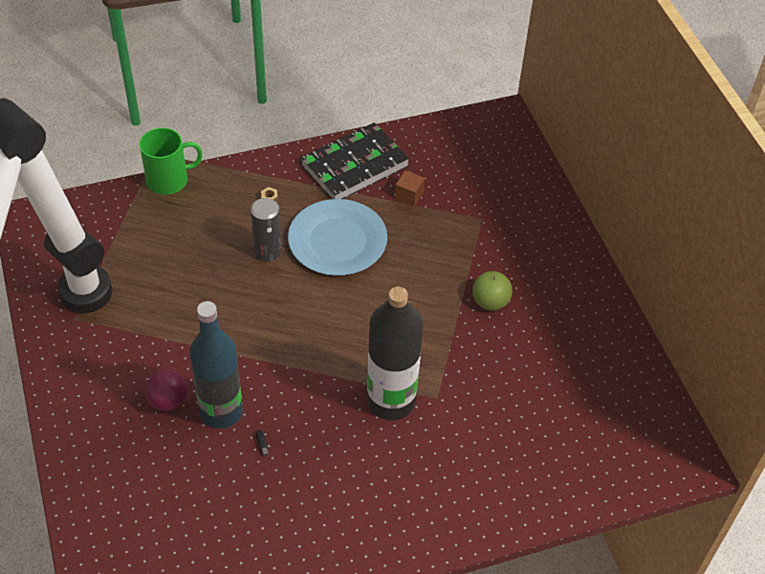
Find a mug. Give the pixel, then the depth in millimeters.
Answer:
(165,160), 2366 millimeters

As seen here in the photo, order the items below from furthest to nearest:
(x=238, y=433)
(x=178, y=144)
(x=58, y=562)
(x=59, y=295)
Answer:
(x=178, y=144), (x=59, y=295), (x=238, y=433), (x=58, y=562)

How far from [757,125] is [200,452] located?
3.472 ft

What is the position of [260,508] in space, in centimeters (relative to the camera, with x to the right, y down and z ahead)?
(-20.4, 37.1, 202.3)

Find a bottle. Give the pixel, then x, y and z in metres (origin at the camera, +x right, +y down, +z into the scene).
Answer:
(394,357), at (0.020, 0.115, 1.979)

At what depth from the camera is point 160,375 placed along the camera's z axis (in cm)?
209.5

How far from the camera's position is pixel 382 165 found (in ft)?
8.135

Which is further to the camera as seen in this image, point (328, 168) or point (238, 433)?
point (328, 168)

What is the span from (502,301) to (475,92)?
1572mm

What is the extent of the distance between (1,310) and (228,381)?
134.9 cm

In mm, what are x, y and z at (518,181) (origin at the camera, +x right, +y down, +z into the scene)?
(282, -218, 2496)

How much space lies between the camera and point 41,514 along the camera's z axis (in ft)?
9.150

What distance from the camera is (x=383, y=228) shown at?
2387 mm

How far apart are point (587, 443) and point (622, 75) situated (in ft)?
2.149

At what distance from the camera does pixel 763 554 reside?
9.131 ft

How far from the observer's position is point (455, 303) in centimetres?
229.7

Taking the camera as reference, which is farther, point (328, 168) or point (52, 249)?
point (328, 168)

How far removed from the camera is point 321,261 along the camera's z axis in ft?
7.672

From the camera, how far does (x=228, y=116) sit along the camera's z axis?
3597 mm
